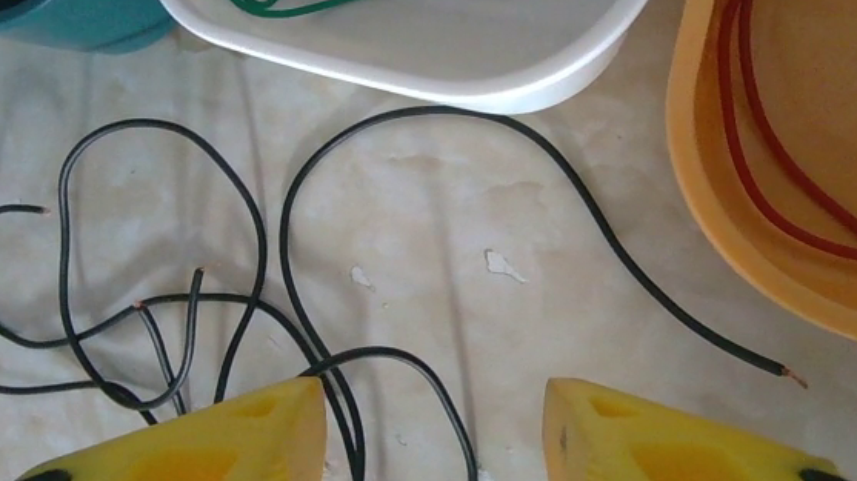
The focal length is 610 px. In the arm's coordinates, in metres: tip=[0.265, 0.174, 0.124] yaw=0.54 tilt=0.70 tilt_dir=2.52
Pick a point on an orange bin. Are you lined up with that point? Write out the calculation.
Orange bin: at (739, 191)
Where the gripper would land if lowered straight down: (543, 347)
Offset right in the picture ≈ 0.061 m
Offset up in the picture ≈ 0.047 m
Picture right, in the arm's axes = (cos(yaw), sin(yaw)) = (cos(0.54), sin(0.54)) = (0.858, 0.514)
Picture up, in the arm's axes = (-sin(yaw), cos(yaw)) = (-0.514, 0.858)
Move = offset right × picture right + offset up × picture up = 0.061 × (0.858, 0.514) + 0.047 × (-0.514, 0.858) = (0.028, 0.072) m
Target = tip + move = (0.265, 0.174) + (0.028, 0.072) = (0.293, 0.246) m
Length of the move = √(0.028² + 0.072²) = 0.077 m
Lined up (within 0.02 m)? 0.077 ≥ 0.02, so no
